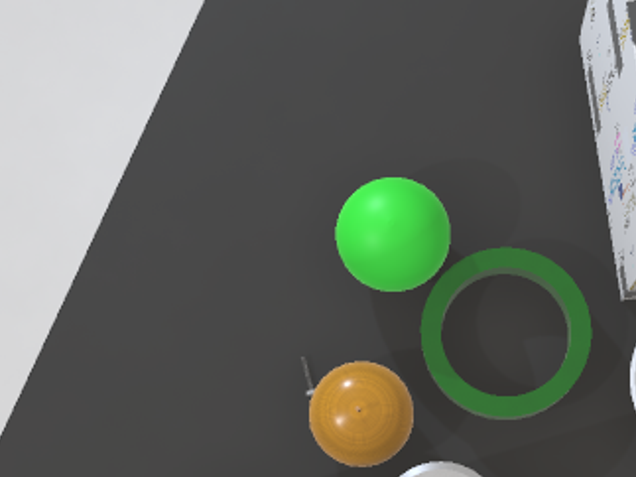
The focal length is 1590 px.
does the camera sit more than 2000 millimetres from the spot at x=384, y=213 no
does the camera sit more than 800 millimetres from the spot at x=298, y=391 yes
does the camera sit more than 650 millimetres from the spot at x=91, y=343 yes
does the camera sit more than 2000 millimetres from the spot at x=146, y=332 no
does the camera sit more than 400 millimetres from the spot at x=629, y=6 yes
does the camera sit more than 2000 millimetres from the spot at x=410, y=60 no
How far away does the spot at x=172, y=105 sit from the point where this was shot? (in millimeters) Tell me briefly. It's 988 millimetres away.
